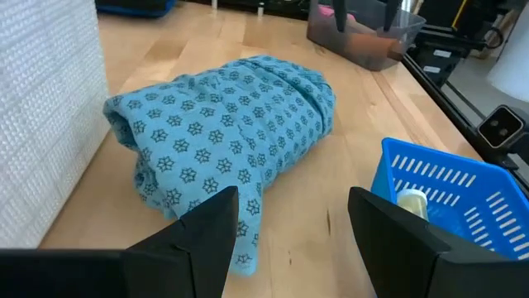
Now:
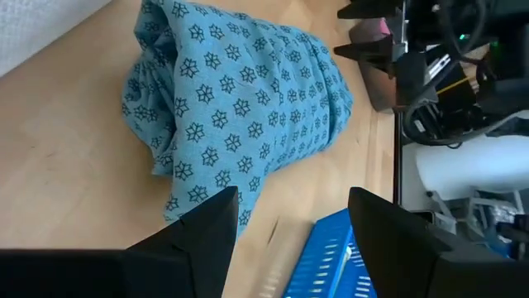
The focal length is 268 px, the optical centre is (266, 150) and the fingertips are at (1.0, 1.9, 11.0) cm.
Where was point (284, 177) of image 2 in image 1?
[313, 172]
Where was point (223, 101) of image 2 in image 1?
[177, 132]
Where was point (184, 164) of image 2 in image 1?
[170, 191]
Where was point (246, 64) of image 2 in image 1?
[182, 99]
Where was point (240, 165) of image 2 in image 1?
[220, 168]
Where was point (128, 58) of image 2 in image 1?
[132, 165]
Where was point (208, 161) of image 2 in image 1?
[189, 179]
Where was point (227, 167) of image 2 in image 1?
[208, 175]
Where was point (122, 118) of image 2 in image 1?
[145, 204]
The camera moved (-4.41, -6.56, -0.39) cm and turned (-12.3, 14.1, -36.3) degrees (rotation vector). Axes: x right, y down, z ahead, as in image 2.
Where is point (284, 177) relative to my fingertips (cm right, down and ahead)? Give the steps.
Match in image 1: (313, 172)
Lens distortion: small
Without the rotation = (313, 172) rotated by (12.3, -14.1, 36.3) degrees = (246, 121)
Shift in y = 121 - 177 = -56 px
Pixels from centre = 121 - 150 = -29 px
Depth = (focal length · move down - pixels from centre · move ahead) / shift = (268 · (-6.56) - (-29) · (-0.39)) / (-56) = (-1758.08 - 11.31) / (-56) = -1769.39 / (-56) = 31.6 cm
Right of the camera = (x - centre x) · depth / focal length = (284 - 266) · 31.6 / 268 = 2.1 cm
Down from the camera = (y - centre y) · depth / focal length = (177 - 150) · 31.6 / 268 = 3.2 cm
From the fingertips = (right, down, depth) - fingertips = (2.1, 3.2, 31.6) - (1.0, 1.9, 11.0) = (1.1, 1.3, 20.6) cm
Would the fingertips close on that exact spot? no
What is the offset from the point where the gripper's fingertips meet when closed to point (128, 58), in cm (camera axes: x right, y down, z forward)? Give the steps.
Match in image 1: (132, 165)
Lens distortion: small
Without the rotation = (132, 165) rotated by (12.3, -14.1, 36.3) degrees = (73, -17)
Shift in y = -17 - 58 = -75 px
Pixels from centre = -17 - 150 = -167 px
Depth = (focal length · move down - pixels from centre · move ahead) / shift = (268 · (-6.56) - (-167) · (-0.39)) / (-75) = (-1758.08 - 65.13) / (-75) = -1823.21 / (-75) = 24.3 cm
Right of the camera ≈ -12.6 cm
Down from the camera ≈ -8.5 cm
From the fingertips = (right, down, depth) - fingertips = (-12.6, -8.5, 24.3) - (1.0, 1.9, 11.0) = (-13.6, -10.4, 13.3) cm
Would the fingertips close on that exact spot? no
